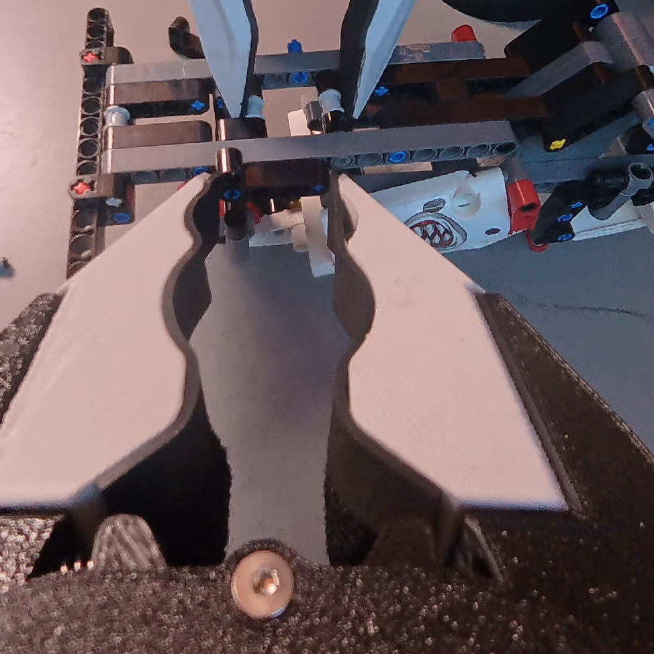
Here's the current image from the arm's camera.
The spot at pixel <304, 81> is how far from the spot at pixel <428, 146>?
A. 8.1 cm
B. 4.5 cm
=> B
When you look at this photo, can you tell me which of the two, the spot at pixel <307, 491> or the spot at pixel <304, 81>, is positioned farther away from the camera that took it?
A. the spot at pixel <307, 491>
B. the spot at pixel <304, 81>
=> A
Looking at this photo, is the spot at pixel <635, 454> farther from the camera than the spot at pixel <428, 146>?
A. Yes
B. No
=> B
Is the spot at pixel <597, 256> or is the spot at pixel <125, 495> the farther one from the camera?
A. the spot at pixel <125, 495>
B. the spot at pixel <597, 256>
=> B
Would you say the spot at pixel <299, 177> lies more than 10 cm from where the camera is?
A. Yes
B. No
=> A
